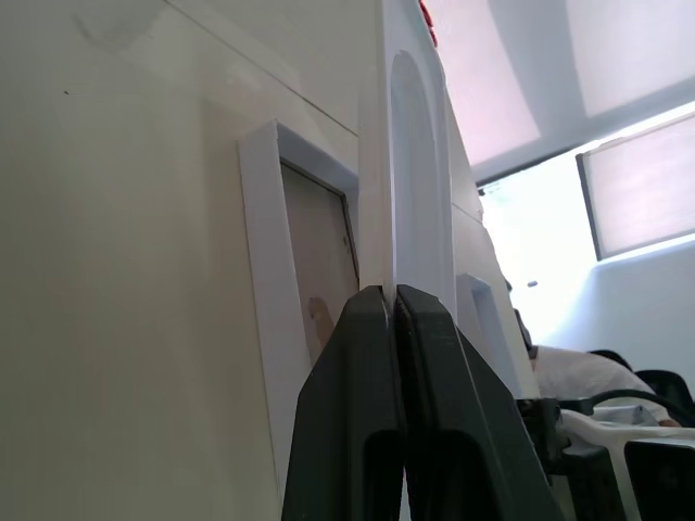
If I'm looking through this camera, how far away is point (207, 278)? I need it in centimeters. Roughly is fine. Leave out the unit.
17

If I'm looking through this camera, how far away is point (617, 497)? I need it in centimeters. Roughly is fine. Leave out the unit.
18

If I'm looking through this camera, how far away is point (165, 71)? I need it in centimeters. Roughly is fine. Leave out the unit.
19

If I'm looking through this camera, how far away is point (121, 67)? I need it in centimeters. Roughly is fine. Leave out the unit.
17

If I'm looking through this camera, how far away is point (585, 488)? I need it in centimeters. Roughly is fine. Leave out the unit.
19

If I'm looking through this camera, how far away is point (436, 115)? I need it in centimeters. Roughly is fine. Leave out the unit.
19

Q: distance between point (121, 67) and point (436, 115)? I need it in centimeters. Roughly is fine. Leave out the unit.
13

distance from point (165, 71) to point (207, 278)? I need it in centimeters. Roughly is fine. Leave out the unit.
10

